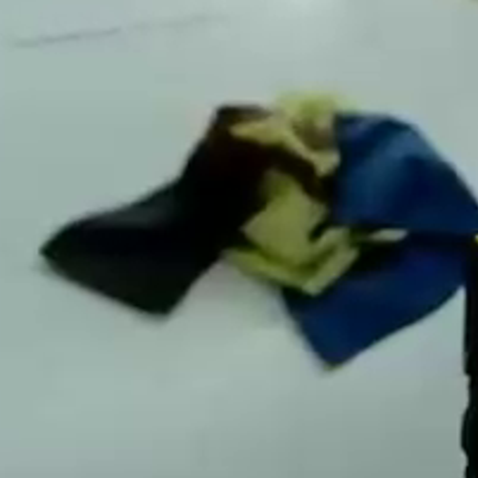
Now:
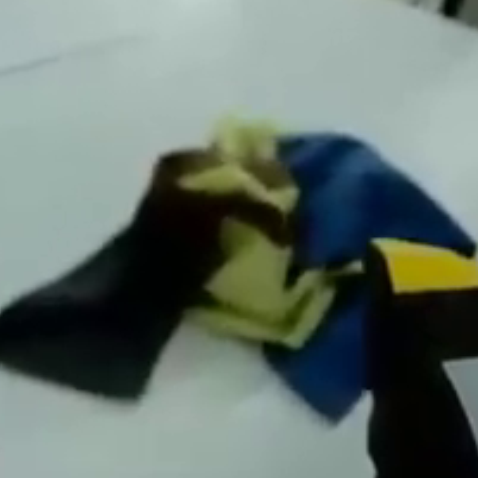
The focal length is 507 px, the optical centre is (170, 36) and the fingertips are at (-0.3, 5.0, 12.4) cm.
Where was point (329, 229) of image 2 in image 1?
[364, 197]
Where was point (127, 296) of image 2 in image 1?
[179, 227]
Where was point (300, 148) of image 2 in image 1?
[355, 124]
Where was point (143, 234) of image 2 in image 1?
[198, 173]
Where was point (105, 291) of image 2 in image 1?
[164, 220]
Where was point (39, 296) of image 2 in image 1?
[107, 217]
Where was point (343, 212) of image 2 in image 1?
[380, 185]
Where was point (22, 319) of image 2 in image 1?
[83, 237]
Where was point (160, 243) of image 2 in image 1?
[211, 184]
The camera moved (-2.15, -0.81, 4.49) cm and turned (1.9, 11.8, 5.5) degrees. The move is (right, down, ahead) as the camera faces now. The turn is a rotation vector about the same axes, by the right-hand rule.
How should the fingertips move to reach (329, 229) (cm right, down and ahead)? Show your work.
Same point in image 1: (364, 197)
Lens distortion: too large to triangulate
Depth by eye ≈ 26.5 cm
Right of the camera ≈ 9.1 cm
Down from the camera ≈ 11.1 cm
Offset = (right, down, depth) − fingertips = (9.1, 11.1, 26.5) − (-0.3, 5.0, 12.4) = (9.4, 6.1, 14.1) cm
Between the fingers? no
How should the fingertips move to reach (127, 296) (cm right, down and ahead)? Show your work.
Same point in image 1: (179, 227)
Lens distortion: too large to triangulate
Depth by eye ≈ 25.0 cm
Right of the camera ≈ -2.4 cm
Down from the camera ≈ 14.2 cm
Offset = (right, down, depth) − fingertips = (-2.4, 14.2, 25.0) − (-0.3, 5.0, 12.4) = (-2.1, 9.2, 12.6) cm
Between the fingers? no
